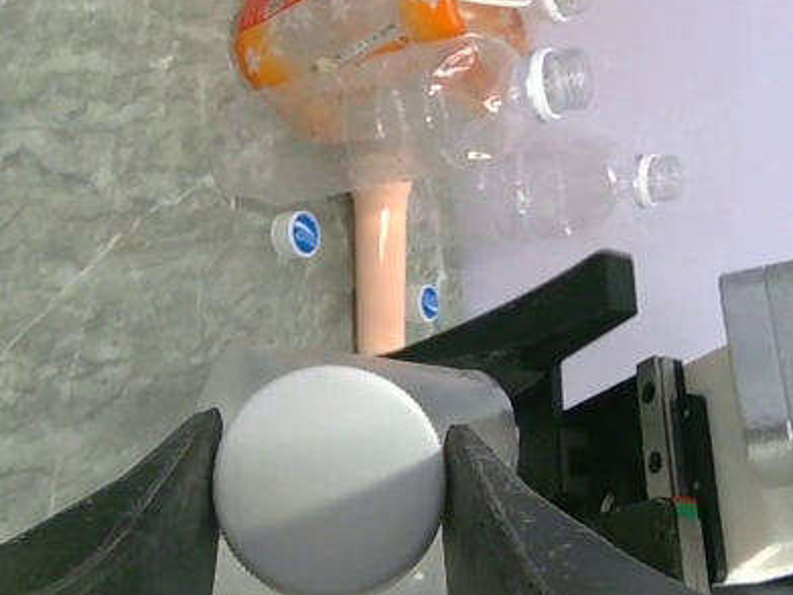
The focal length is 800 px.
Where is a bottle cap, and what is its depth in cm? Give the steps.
Location: (295, 232)
Endpoints: (270, 234), (321, 234)
Span in pixels = 321 - 270 = 51 px
Physical span ~ 3.3 cm
Distance from the camera = focal length * physical span / span in pixels = 800 * 3.3 / 51 = 51.8 cm
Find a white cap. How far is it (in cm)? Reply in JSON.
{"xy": [329, 464], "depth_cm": 13.0}
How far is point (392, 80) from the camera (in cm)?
38.9
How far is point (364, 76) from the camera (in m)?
0.413
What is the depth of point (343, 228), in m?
0.548
